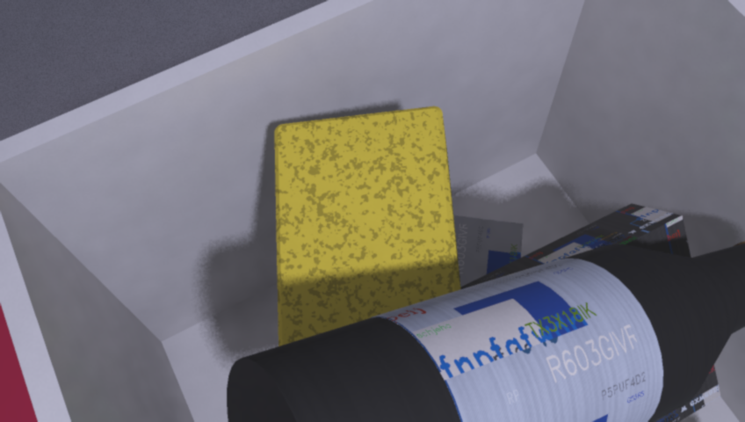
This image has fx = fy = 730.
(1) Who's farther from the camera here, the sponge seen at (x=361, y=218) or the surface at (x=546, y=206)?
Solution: The surface at (x=546, y=206)
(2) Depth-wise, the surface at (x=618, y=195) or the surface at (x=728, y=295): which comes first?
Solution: The surface at (x=728, y=295)
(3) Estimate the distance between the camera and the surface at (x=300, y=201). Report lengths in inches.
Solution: Roughly 11.1 inches
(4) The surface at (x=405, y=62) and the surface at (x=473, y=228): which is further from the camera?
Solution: The surface at (x=473, y=228)
